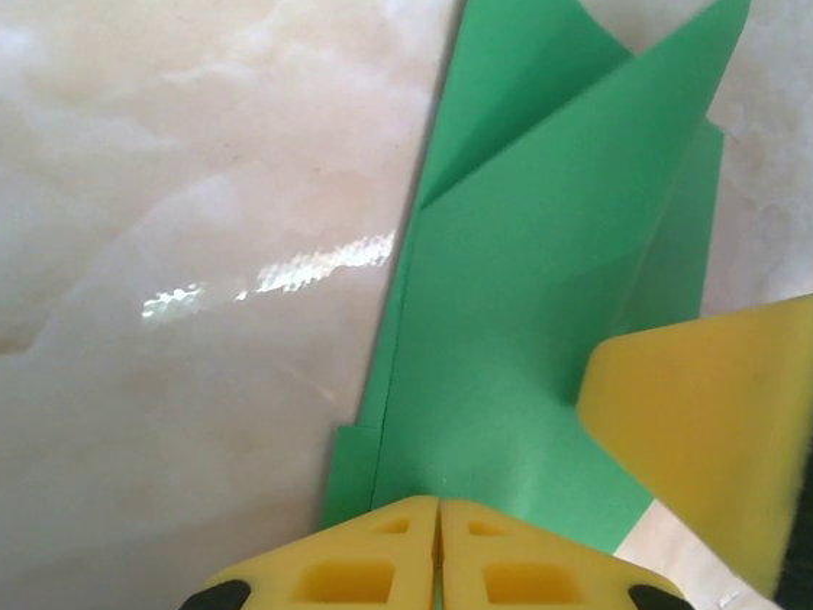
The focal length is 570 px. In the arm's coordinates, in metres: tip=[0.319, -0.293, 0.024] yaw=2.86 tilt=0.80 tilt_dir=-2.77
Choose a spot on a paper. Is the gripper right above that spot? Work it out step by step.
Paper: pixel (548, 283)
Spot straight below the gripper: (414, 511)
Error right in the picture: about 0.031 m
Error up in the picture: about 0.041 m
Picture right, in the arm's axes = (cos(yaw), sin(yaw)) = (cos(2.86), sin(2.86)) = (-0.961, 0.278)
Picture up, in the arm's axes = (-sin(yaw), cos(yaw)) = (-0.278, -0.961)
Move = error right * picture right + error up * picture up = 0.031 * (-0.961, 0.278) + 0.041 * (-0.278, -0.961) = (-0.041, -0.031) m
Target = tip + move = (0.319, -0.293) + (-0.041, -0.031) = (0.278, -0.324) m
Distance to move = sqrt((-0.041)^2 + (-0.031)^2) = 0.051 m
Lined up (within 0.02 m)? 0.051 >= 0.02, so no
